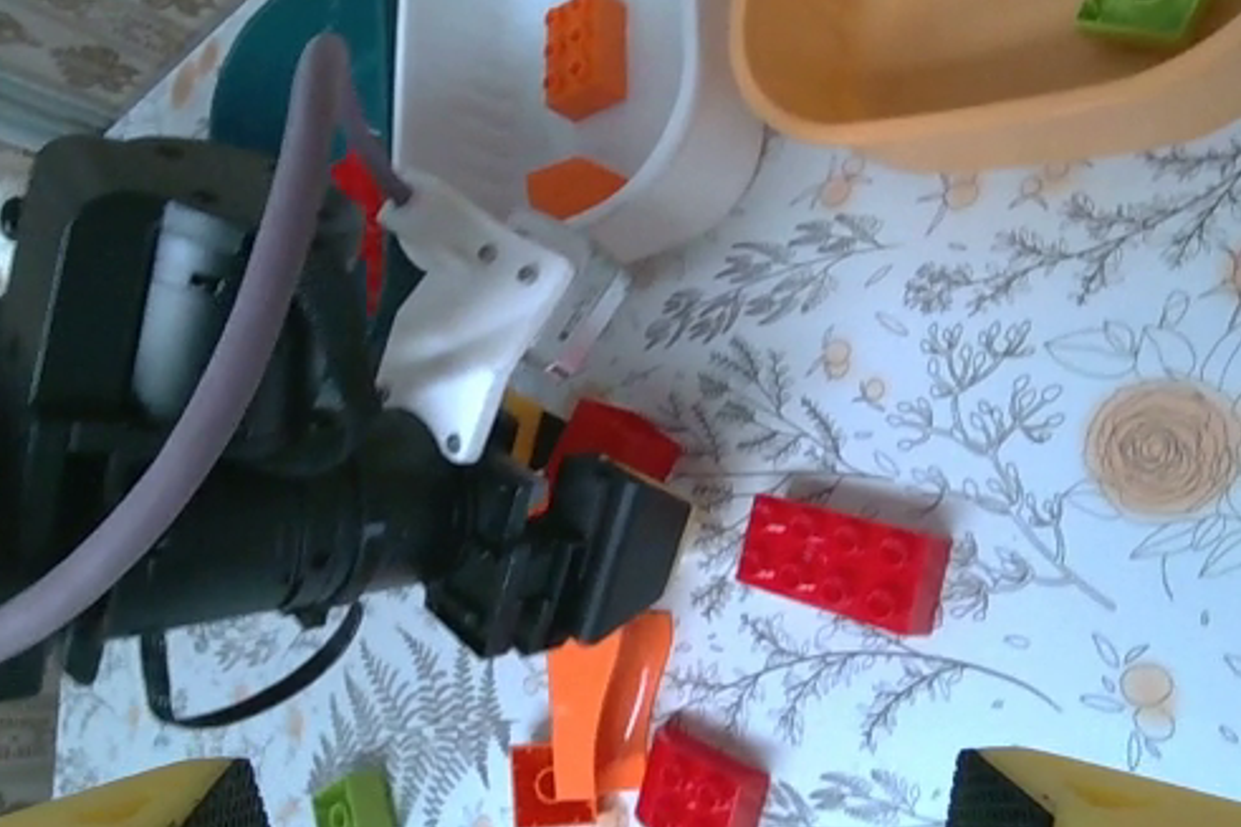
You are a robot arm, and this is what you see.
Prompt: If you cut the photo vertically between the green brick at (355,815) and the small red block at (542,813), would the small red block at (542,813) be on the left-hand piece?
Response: no

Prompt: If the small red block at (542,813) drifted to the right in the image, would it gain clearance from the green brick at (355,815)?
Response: yes

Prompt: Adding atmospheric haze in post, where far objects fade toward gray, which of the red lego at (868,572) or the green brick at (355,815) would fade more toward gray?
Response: the green brick

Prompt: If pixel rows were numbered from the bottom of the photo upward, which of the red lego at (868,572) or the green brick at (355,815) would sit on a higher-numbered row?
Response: the red lego

